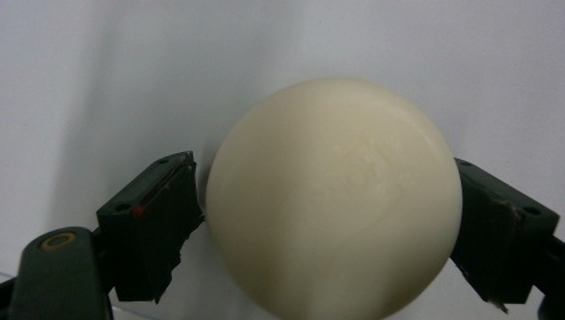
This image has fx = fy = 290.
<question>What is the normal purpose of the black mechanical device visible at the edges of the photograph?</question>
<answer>It is normally used to grasp and hold objects.</answer>
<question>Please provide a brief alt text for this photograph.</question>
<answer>Smooth, rounded object between black gripper fingers</answer>
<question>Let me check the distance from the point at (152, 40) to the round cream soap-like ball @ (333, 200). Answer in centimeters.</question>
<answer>9.1</answer>
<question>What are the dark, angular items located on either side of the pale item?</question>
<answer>They appear to be the fingers of a robotic gripper.</answer>
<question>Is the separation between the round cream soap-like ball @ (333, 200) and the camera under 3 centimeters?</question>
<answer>no</answer>
